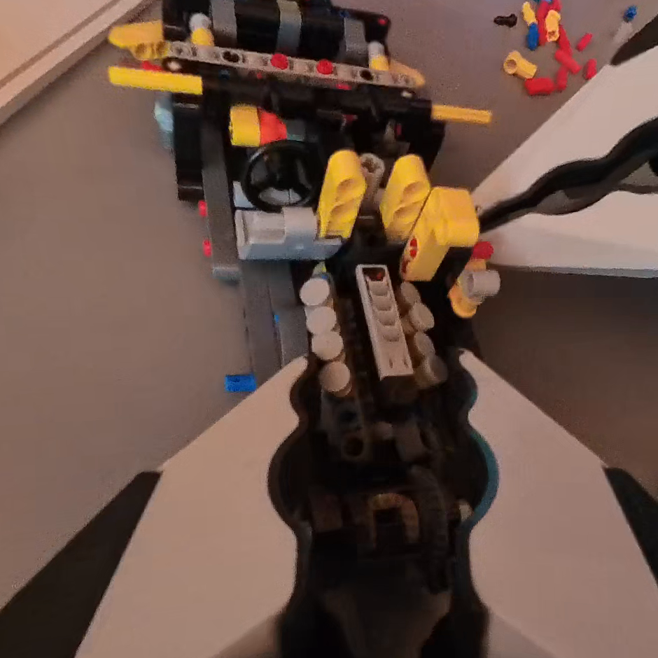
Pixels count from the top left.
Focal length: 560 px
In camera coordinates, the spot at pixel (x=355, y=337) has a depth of 6 inches.
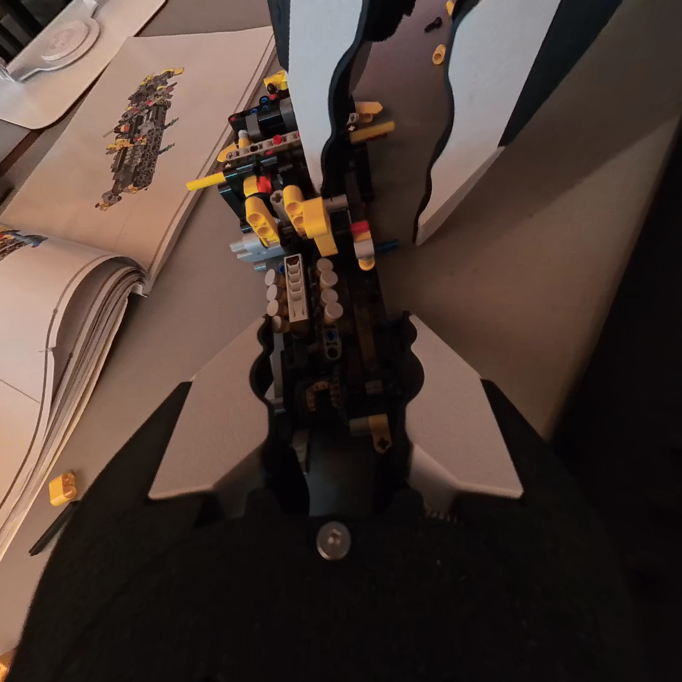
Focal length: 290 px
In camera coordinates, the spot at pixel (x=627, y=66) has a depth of 7 inches.
